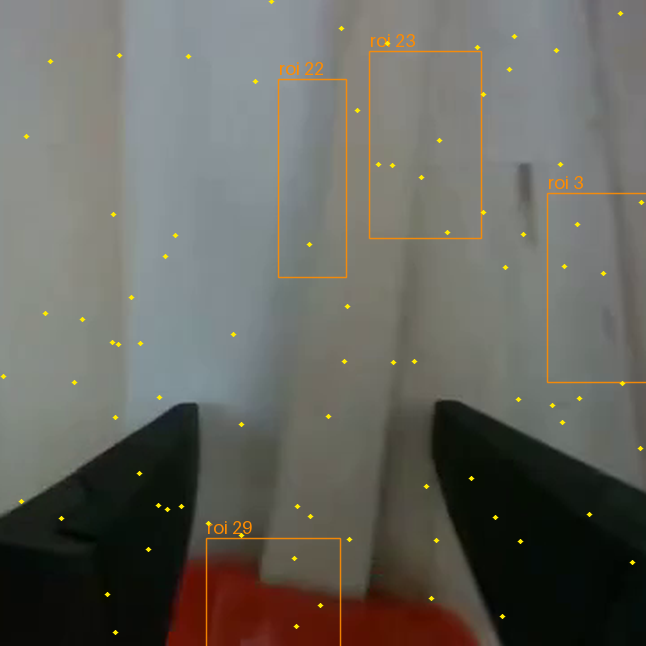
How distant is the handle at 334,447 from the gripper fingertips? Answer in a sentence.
The handle at 334,447 sits 11 mm from the gripper's fingertips.
